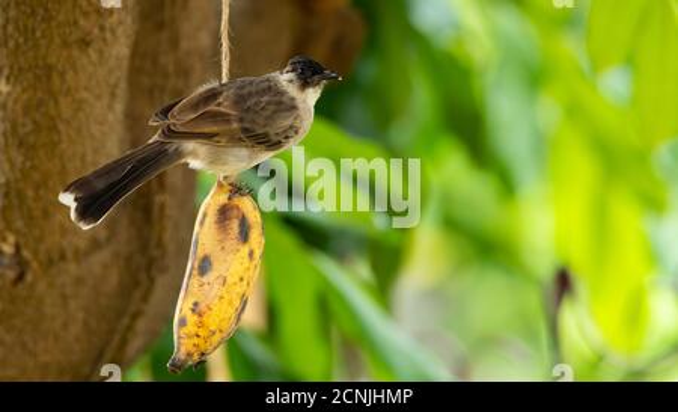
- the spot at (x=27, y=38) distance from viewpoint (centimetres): 161
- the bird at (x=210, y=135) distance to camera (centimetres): 129
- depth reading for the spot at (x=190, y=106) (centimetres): 129
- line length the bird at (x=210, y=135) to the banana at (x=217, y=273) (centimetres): 9
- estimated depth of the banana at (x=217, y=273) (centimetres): 130
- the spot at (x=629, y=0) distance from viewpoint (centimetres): 160
